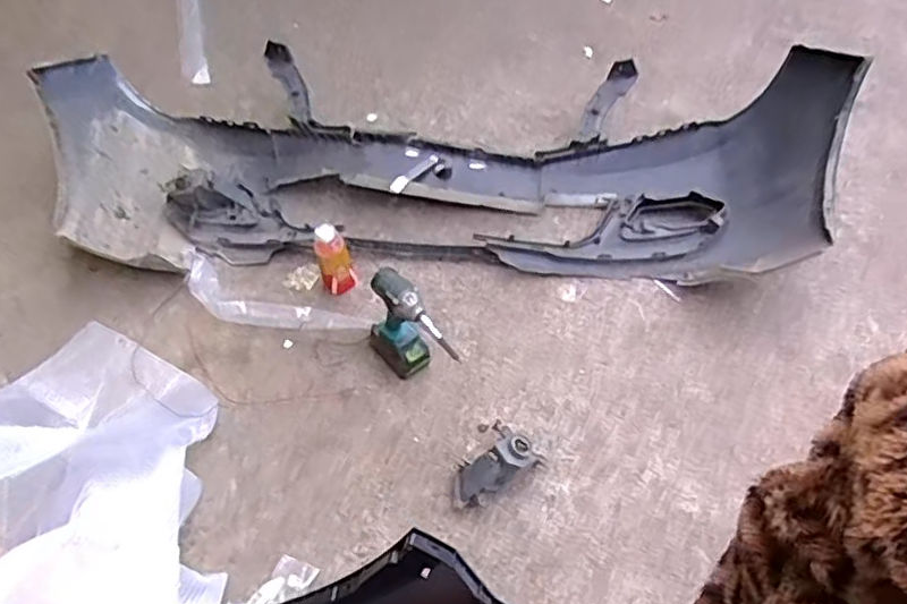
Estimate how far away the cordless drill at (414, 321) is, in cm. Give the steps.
Endpoints: (372, 277), (428, 365)
Actual size ≈ 22.2 cm
Apparent size = sqrt((428 - 372)^2 + (365 - 277)^2) = 104 px
Focal length ≈ 700 px
Depth = focal length * actual size / apparent size = 700 * 22.2 / 104 = 149.4 cm
